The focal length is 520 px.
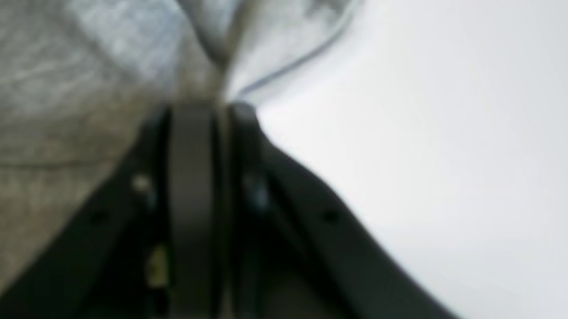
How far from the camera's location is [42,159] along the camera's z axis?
11.8 cm

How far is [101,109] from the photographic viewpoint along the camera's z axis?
4.73 inches

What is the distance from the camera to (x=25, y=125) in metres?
0.118

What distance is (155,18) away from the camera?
0.408 feet

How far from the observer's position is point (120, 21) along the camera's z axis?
0.402 feet

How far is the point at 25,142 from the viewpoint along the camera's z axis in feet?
0.387

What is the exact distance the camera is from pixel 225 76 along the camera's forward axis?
0.125 m

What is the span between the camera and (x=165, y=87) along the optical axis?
0.400 ft

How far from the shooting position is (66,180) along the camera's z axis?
0.388 feet
